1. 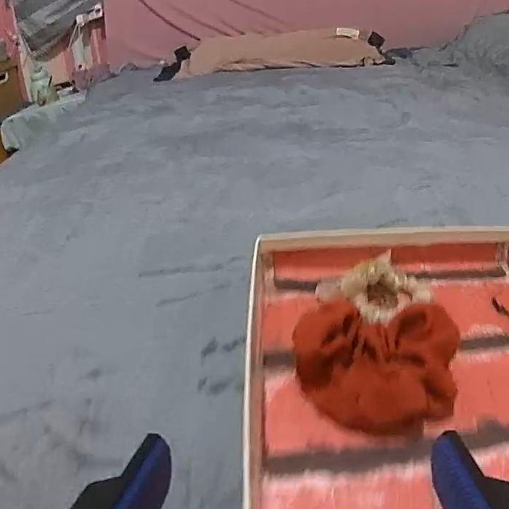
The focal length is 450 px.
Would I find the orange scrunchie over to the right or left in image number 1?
right
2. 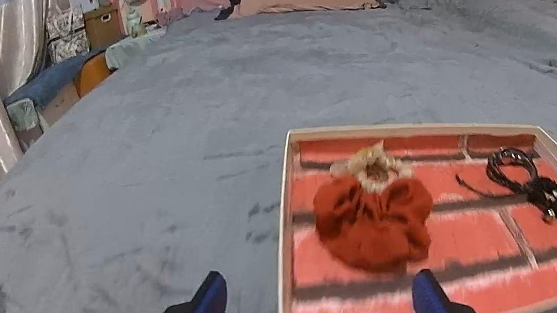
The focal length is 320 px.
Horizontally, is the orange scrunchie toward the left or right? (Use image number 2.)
right
